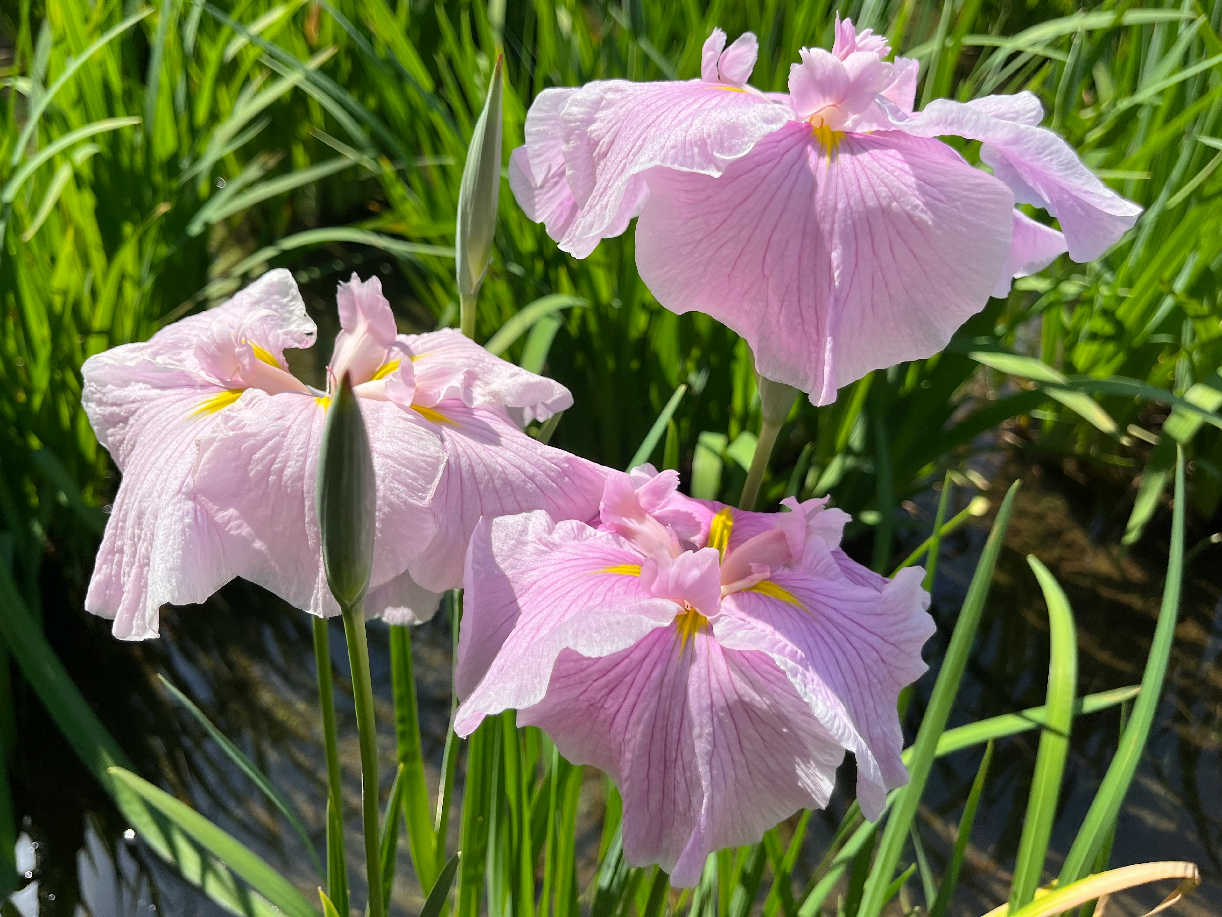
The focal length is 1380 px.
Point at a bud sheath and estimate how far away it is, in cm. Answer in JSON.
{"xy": [479, 202], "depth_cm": 37.2}
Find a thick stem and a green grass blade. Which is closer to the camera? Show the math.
Thick stem: at (768, 434), depth ≈ 34.3 cm
Green grass blade: at (1140, 710), depth ≈ 40.8 cm
Depths: 34.3 < 40.8
Answer: thick stem
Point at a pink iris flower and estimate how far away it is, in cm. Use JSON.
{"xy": [813, 201], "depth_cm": 31.6}
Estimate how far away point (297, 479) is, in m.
0.30
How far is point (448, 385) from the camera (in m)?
0.34
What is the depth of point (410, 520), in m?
0.31
